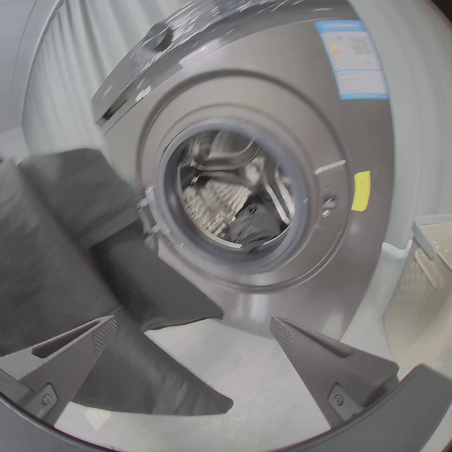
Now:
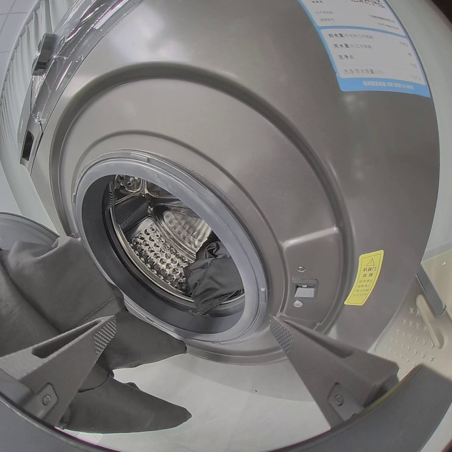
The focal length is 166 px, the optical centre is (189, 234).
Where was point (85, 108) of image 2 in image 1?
[197, 85]
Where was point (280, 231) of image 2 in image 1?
[314, 163]
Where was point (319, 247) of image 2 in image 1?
[334, 171]
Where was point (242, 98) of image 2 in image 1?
[299, 98]
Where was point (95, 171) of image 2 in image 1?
[195, 127]
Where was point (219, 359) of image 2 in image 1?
[260, 291]
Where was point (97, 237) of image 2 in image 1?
[168, 186]
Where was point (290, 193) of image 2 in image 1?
[319, 142]
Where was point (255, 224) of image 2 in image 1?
[302, 159]
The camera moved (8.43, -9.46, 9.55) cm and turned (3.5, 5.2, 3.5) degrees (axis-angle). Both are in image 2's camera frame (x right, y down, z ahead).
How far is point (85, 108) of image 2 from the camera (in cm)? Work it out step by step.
In image 1: (197, 85)
Lens distortion: too large to triangulate
Depth ≈ 12.5 cm
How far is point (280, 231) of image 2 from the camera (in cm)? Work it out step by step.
In image 1: (314, 163)
Lens distortion: too large to triangulate
Depth ≈ 11.1 cm
